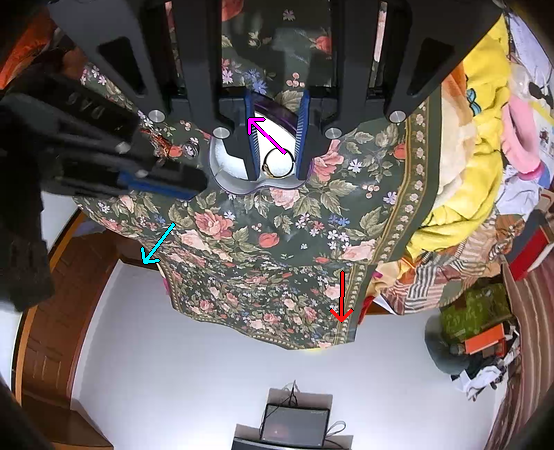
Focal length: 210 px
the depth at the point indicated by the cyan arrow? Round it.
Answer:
191 centimeters
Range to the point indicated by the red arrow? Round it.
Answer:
54 centimeters
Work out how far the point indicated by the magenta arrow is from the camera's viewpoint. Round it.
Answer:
7 centimeters
